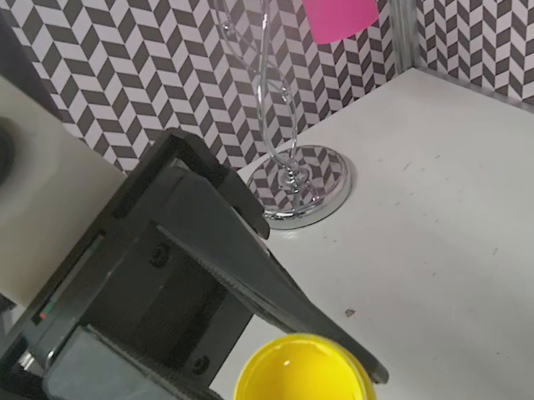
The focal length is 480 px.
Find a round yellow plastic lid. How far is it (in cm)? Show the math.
Pixel: (302, 370)
Edge pixels: (233, 394), (370, 381)
Apparent span = sqrt((370 - 233)^2 + (394 - 381)^2) = 138 px
Real span ≈ 3.3 cm
Depth = focal length * real span / apparent span = 480 * 3.3 / 138 = 11.5 cm
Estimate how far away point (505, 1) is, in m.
0.629
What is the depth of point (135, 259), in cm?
15.3
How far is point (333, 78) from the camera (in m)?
0.784
